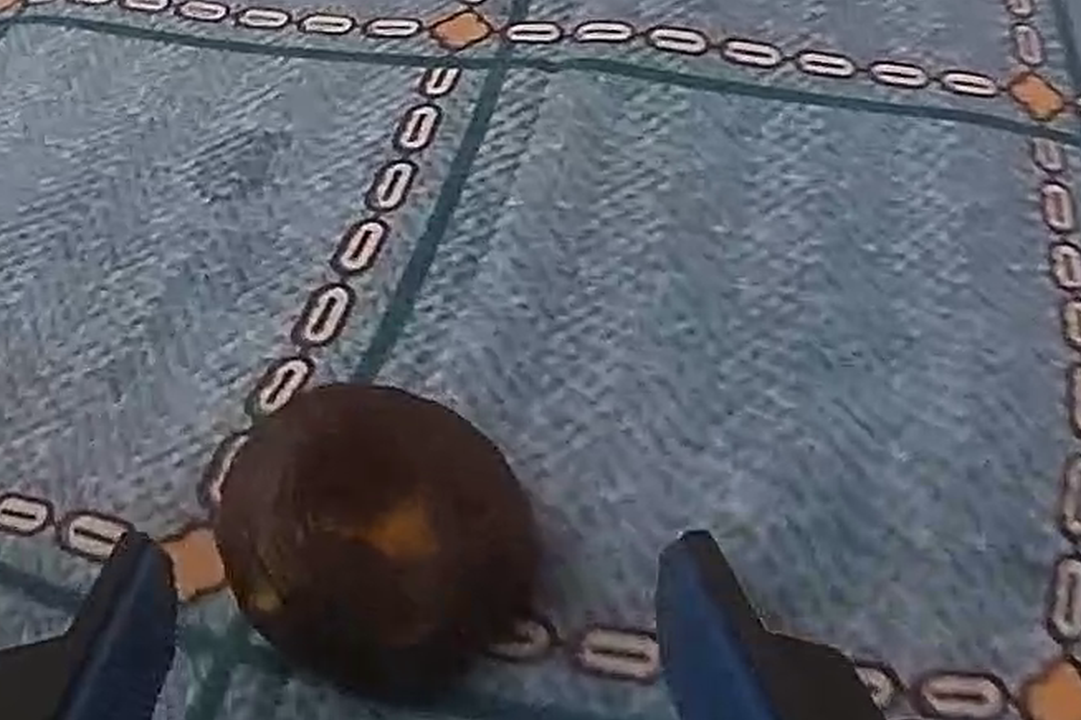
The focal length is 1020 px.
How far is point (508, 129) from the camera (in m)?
0.194
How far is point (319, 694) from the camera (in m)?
0.129
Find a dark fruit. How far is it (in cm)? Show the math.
Location: (377, 532)
Opposite edges: (261, 422), (485, 646)
Size in pixels = sqrt((485 - 261)^2 + (646 - 422)^2) = 317 px
Real size: about 4.0 cm
Depth = focal length * real size / size in pixels = 1020 * 4.0 / 317 = 12.9 cm
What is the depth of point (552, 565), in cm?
13.7
